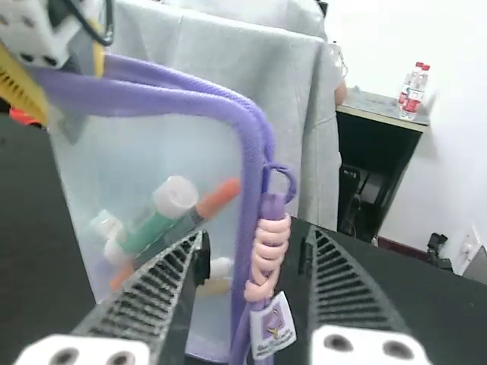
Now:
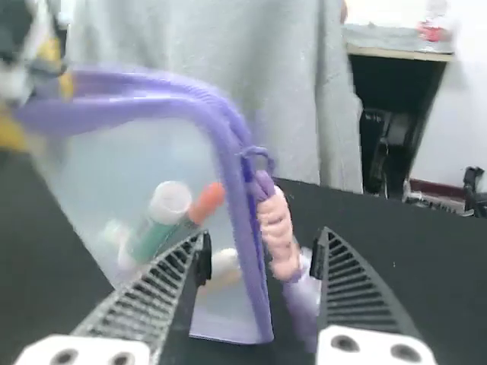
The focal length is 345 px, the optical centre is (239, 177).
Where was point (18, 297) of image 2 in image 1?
out of view
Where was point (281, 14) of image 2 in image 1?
[281, 59]
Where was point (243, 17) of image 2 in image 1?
[245, 57]
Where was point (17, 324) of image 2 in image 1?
out of view
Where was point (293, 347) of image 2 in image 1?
out of view
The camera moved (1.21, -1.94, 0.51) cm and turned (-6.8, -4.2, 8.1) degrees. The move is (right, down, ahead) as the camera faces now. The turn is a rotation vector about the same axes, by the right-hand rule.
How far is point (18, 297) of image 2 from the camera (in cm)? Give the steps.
Match in image 1: out of view, so can't triangulate
Depth ≈ 31.6 cm
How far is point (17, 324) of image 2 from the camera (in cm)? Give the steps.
Match in image 1: out of view, so can't triangulate
Depth ≈ 29.3 cm
